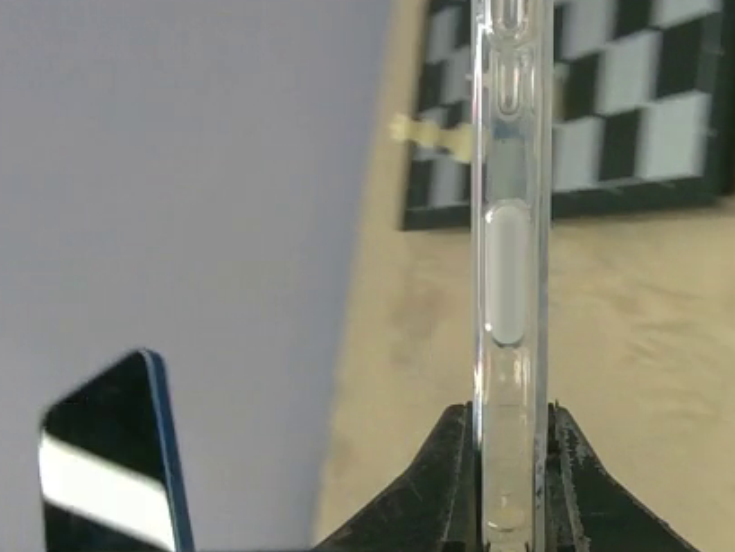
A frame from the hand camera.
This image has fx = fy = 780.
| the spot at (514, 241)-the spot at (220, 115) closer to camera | spot at (514, 241) |
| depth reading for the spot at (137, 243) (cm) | 73.0 |
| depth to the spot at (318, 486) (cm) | 81.2 |
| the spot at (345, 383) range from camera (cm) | 71.3 |
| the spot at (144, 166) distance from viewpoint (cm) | 72.3 |
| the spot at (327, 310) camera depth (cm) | 78.9 |
